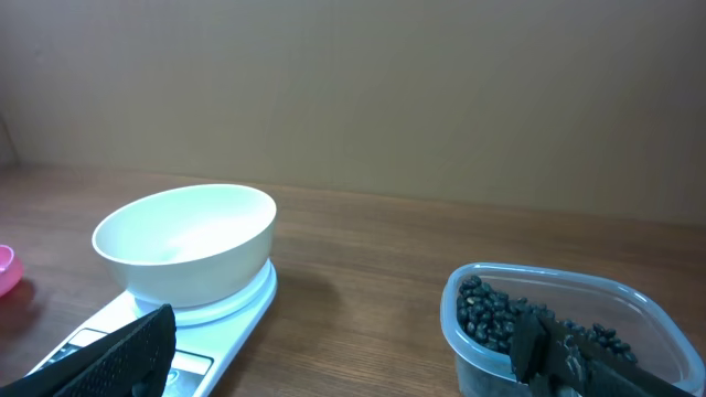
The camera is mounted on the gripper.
The photo places the spot at (662, 188) at a depth of 521 millimeters.
The distance between the lens and the spot at (434, 287) is 408 millimeters.
The spot at (377, 174) is at a depth of 638 millimeters.
Of the spot at (255, 196) and the spot at (538, 171), the one nearer the lens is the spot at (255, 196).
The range from the camera to the spot at (653, 150) is 504 millimeters.
From where the picture was taken, the spot at (548, 120) is about 527 millimeters away.
